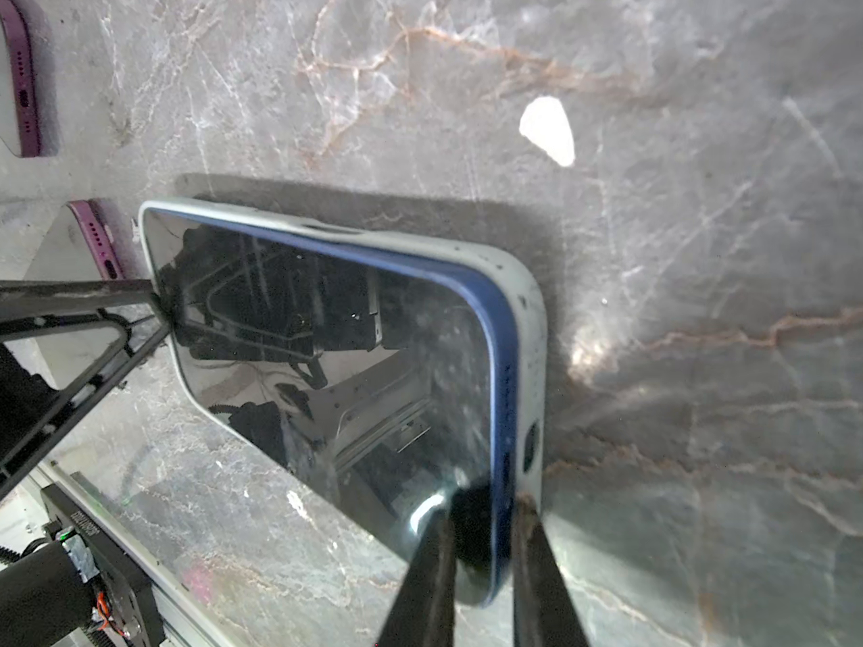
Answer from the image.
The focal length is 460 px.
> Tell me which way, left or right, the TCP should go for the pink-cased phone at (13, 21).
left
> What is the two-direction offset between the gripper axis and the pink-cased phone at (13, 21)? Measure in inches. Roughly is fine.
left by 8 in / up by 4 in
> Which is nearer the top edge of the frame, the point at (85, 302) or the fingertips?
the point at (85, 302)
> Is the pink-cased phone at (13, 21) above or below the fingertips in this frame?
above
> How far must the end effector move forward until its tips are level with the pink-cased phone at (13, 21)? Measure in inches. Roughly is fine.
7 in
